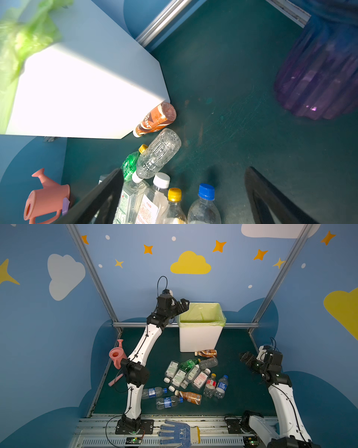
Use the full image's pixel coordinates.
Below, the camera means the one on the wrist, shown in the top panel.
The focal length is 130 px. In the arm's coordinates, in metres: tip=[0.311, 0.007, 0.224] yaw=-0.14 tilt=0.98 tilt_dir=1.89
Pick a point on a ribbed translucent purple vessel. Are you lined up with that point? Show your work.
Ribbed translucent purple vessel: pixel (317, 77)
Going straight down, the gripper lands at: (234, 162)
Error right in the picture ≈ 0.120 m
Error up in the picture ≈ 0.083 m
Picture right, in the arm's axes = (cos(yaw), sin(yaw)) = (cos(-0.14), sin(-0.14)) = (0.990, -0.140)
Picture up, in the arm's axes = (-sin(yaw), cos(yaw)) = (0.140, 0.990)
Move = error right × picture right + error up × picture up = 0.120 × (0.990, -0.140) + 0.083 × (0.140, 0.990) = (0.130, 0.065) m
Goal = tip + move = (0.311, 0.007) + (0.130, 0.065) = (0.441, 0.072) m
Length of the move = √(0.130² + 0.065²) = 0.145 m
Lined up (within 0.02 m)? 0.145 ≥ 0.02, so no
